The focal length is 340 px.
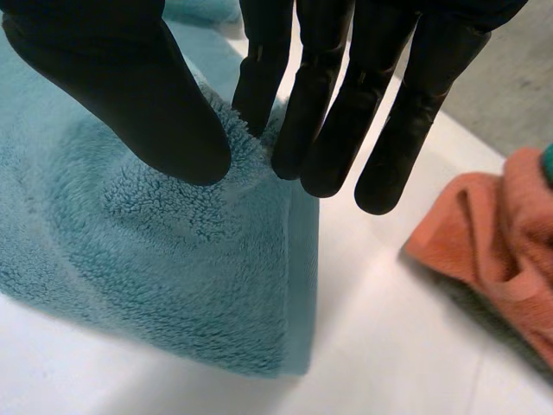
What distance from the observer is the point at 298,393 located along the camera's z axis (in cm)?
20.4

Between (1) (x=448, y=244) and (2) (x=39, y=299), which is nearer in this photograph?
(2) (x=39, y=299)

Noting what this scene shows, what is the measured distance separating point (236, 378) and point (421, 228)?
196mm

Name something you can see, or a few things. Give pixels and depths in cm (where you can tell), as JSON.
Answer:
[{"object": "fluffy cloth", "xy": [148, 259]}, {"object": "orange cloth", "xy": [492, 251], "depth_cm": 26.2}]

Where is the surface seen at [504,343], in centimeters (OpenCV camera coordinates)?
(19.9, 12.0, 29.1)

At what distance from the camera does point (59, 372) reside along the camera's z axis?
169 millimetres

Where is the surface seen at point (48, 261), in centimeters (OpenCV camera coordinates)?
(-12.3, 3.1, 18.5)

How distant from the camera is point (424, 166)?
44.9 cm

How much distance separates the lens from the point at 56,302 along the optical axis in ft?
0.600

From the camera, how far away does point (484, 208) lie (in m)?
0.299

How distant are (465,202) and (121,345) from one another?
325mm

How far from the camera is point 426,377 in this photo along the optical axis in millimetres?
243

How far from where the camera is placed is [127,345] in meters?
0.187

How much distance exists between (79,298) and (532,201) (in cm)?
30.8

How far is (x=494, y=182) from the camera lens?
33.8cm

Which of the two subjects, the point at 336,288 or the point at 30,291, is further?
the point at 336,288

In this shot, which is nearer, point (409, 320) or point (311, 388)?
point (311, 388)
